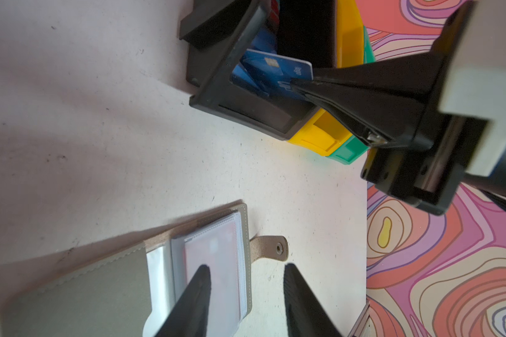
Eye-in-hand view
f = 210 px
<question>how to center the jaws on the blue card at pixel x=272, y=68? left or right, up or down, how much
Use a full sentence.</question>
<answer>In the plane perpendicular to the gripper's axis, the tool must move to align with the blue card at pixel x=272, y=68 by 20mm to the right and 76mm up.</answer>
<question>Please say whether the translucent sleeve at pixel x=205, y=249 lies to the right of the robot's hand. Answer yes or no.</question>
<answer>no</answer>
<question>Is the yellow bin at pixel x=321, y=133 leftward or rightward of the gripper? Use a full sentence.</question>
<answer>In the photo, the yellow bin at pixel x=321, y=133 is found to the right of the gripper.</answer>
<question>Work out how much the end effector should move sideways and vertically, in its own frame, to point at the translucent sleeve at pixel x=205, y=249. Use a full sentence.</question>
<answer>The alignment correction needed for the translucent sleeve at pixel x=205, y=249 in the gripper's frame is 29mm to the left and 37mm down.</answer>
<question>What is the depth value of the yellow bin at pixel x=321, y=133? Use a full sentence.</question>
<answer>Looking through the camera, the yellow bin at pixel x=321, y=133 is about 255mm away.</answer>
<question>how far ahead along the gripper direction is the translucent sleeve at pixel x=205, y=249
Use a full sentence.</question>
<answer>Along where the gripper points, the separation between its tips and the translucent sleeve at pixel x=205, y=249 is 48mm.</answer>
